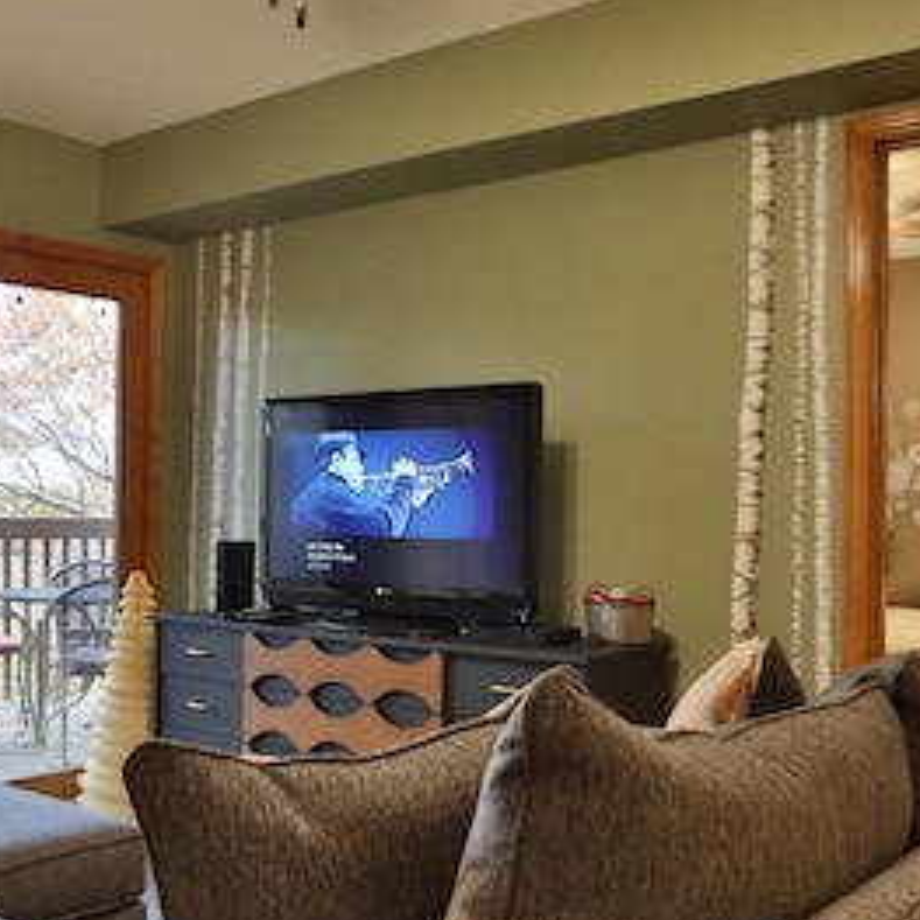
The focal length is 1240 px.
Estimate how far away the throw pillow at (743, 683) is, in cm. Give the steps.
Opposite edges: (664, 724), (805, 689)
Physical size ≈ 19.2 cm
Size in pixels = √((805 − 664)² + (724 − 689)²) = 145 px
Distance = focal length × physical size / size in pixels = 1240 × 19.2 / 145 = 164.2 cm
